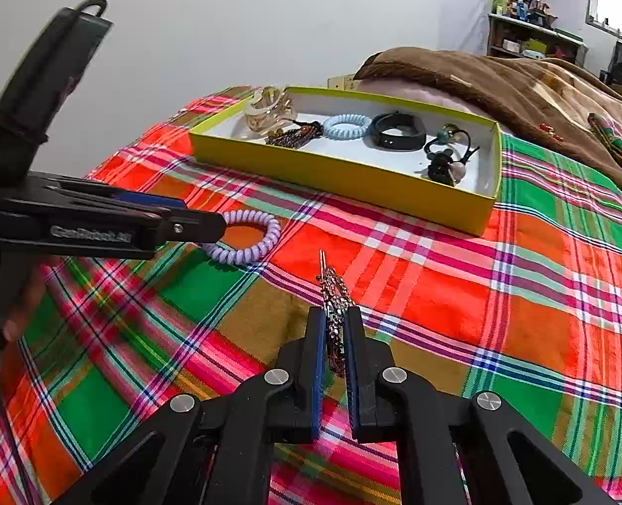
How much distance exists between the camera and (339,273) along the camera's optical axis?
0.176m

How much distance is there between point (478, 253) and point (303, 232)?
0.382 ft

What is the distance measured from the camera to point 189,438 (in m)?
0.056

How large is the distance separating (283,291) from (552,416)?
164mm

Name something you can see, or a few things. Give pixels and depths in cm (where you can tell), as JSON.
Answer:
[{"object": "purple coil hair tie", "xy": [247, 237]}, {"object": "sparkly rhinestone hair clip", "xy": [333, 294], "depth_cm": 13.7}, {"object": "yellow tray", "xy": [333, 171], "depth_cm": 21.3}]

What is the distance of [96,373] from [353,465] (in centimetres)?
15.0

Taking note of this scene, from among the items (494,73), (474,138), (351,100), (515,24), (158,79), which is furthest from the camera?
(515,24)

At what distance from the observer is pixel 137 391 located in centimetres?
13.1

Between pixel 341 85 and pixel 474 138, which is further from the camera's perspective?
pixel 341 85

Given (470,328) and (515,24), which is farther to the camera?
(515,24)

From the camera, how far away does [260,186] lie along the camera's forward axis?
24.4 cm

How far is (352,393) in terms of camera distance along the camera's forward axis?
0.075 meters

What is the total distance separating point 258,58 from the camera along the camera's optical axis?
0.914 metres

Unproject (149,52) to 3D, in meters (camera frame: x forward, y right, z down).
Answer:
(0.682, -0.506, -0.597)

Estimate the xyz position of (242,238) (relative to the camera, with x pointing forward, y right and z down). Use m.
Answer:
(0.203, -0.046, -0.009)

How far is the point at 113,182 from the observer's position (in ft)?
0.907

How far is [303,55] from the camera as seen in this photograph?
100.1 cm

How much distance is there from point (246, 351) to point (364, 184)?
0.441 ft
